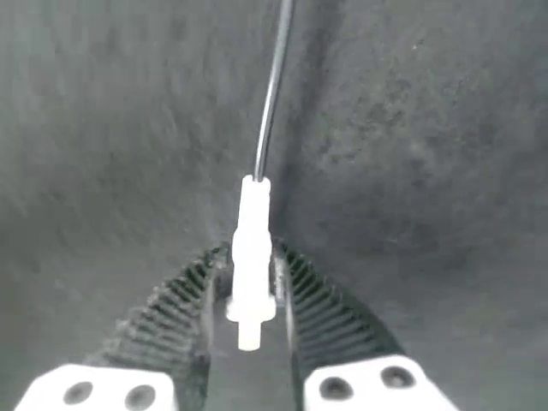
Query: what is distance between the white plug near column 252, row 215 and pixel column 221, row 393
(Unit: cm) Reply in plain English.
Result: Estimated: 8.8cm.
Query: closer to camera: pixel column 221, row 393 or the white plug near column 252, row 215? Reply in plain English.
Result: The white plug near column 252, row 215, I think.
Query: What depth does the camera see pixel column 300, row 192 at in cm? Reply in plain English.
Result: Roughly 12.4cm from the viewpoint.
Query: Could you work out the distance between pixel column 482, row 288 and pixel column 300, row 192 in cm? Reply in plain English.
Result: They're about 7.3cm apart.
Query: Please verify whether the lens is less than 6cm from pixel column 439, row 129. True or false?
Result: false
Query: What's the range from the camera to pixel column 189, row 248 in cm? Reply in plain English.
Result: Depth: 13.4cm.
